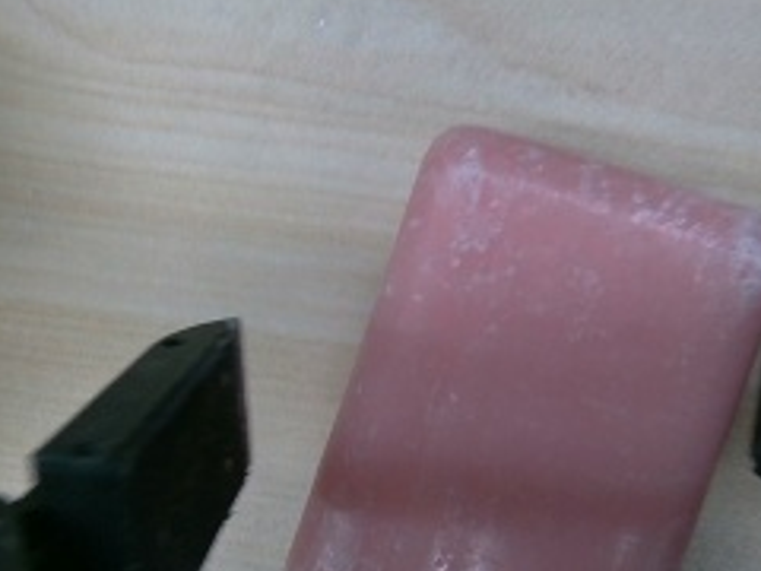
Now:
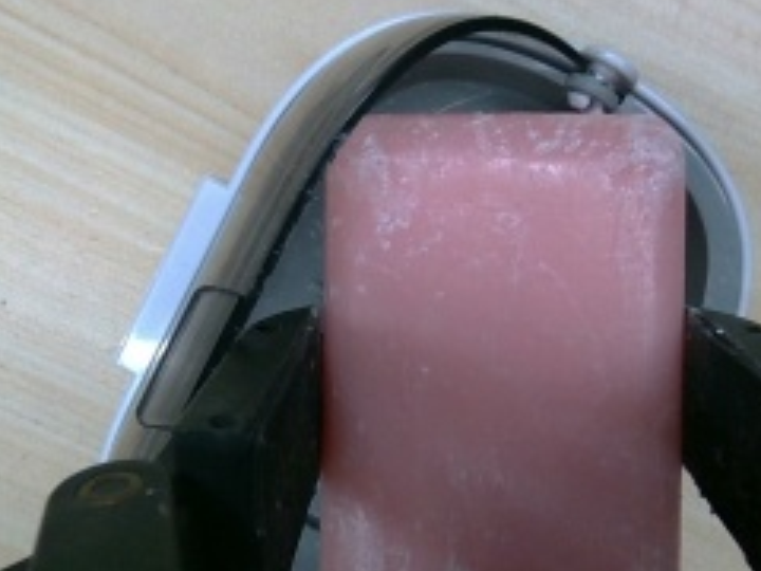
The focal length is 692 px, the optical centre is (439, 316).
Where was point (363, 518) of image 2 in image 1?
moved
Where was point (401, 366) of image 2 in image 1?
moved
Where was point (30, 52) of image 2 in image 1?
out of view
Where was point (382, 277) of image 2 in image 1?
moved
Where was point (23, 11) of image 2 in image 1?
out of view
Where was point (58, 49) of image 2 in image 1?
out of view
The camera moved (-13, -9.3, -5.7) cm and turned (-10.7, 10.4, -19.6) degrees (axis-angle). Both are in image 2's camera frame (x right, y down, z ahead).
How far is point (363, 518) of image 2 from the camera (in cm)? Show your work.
Match in image 1: it moved, so can't triangulate
Estimated depth ≈ 8.8 cm
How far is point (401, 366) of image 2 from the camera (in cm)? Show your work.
Match in image 1: it moved, so can't triangulate
Estimated depth ≈ 8.7 cm
